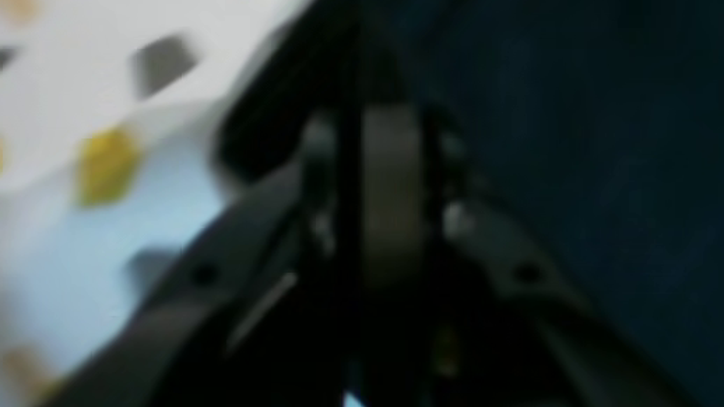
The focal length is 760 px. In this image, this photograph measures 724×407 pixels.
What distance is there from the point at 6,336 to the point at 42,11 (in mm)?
57

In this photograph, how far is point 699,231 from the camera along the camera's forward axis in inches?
6.06

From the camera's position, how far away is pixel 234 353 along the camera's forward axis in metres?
0.079

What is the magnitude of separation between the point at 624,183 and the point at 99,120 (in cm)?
9.8

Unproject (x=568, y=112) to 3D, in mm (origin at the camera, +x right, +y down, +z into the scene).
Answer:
(39, -17, 143)

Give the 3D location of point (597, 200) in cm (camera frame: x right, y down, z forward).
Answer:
(4.6, -0.1, 14.8)

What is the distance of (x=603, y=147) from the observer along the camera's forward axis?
14.6 centimetres

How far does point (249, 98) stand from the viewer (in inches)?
5.24

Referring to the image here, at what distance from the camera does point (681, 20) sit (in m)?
0.143

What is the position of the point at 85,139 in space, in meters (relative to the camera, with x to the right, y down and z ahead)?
(-0.047, -0.011, 0.131)

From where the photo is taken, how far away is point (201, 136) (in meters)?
0.133

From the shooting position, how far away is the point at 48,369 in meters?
0.138

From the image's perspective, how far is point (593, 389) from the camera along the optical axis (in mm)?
71

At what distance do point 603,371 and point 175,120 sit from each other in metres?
0.087

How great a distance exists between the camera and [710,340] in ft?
0.528
